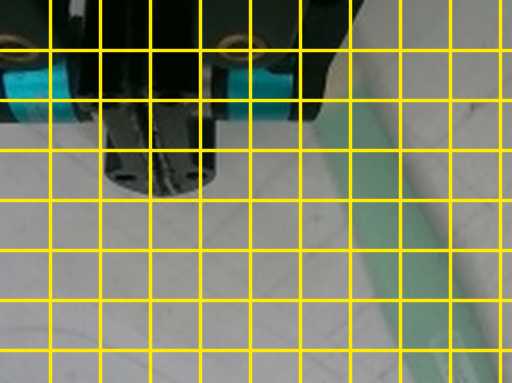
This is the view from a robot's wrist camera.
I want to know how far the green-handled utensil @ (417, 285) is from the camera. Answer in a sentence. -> As far as I can tell, the green-handled utensil @ (417, 285) is 13.2 centimetres from the camera.
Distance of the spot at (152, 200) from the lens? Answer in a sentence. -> The camera sees the spot at (152, 200) at a depth of 12.0 centimetres.
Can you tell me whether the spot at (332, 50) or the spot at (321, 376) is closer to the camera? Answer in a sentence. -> Of the spot at (332, 50) and the spot at (321, 376), the shallower in depth is the spot at (332, 50).
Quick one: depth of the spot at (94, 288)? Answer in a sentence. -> Looking through the camera, the spot at (94, 288) is about 12.9 centimetres away.
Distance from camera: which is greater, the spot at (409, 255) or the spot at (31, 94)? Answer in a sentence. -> Of the spot at (409, 255) and the spot at (31, 94), the one with the larger depth is the spot at (409, 255).
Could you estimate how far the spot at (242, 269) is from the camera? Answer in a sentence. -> The distance from the camera to the spot at (242, 269) is 13.0 centimetres.
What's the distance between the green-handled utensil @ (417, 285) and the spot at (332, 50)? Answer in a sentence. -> The segment joining the green-handled utensil @ (417, 285) and the spot at (332, 50) has a length of 7.2 centimetres.
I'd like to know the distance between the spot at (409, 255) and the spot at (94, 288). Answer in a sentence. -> The segment joining the spot at (409, 255) and the spot at (94, 288) has a length of 6.8 centimetres.
